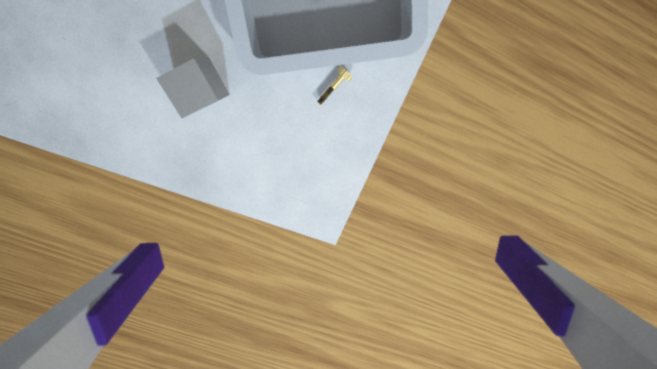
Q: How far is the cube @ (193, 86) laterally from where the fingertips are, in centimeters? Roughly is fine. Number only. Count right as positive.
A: -7
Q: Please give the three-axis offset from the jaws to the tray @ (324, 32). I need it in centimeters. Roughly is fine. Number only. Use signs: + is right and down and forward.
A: (0, -7, 11)
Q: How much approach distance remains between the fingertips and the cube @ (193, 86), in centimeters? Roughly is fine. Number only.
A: 9
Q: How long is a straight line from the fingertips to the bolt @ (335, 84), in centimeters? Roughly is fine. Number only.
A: 12
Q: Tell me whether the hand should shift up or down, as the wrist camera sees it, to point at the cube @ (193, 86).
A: up
